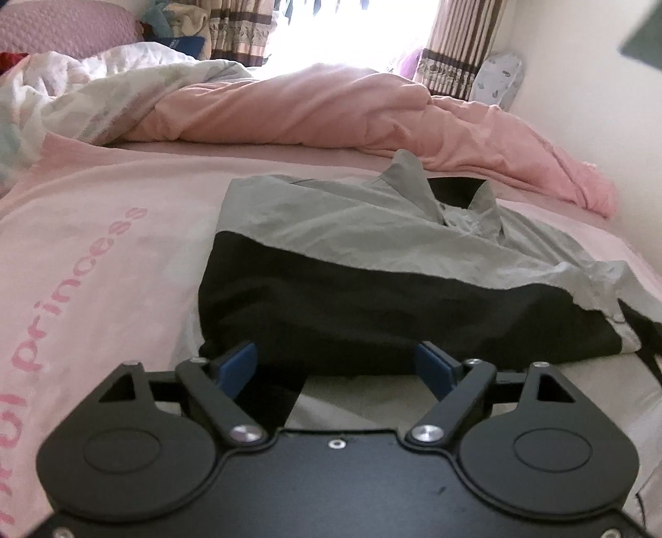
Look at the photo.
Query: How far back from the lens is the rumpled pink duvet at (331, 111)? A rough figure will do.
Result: 0.49 m
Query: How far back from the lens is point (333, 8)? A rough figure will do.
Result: 2.03 m
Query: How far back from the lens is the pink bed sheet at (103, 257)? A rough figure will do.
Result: 0.20 m
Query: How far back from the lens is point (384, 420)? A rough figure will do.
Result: 0.15 m
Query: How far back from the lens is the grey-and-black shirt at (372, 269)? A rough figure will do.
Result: 0.24 m
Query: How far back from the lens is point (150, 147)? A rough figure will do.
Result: 0.41 m
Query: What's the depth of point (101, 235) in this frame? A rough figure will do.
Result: 0.22 m
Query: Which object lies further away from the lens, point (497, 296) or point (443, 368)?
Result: point (497, 296)
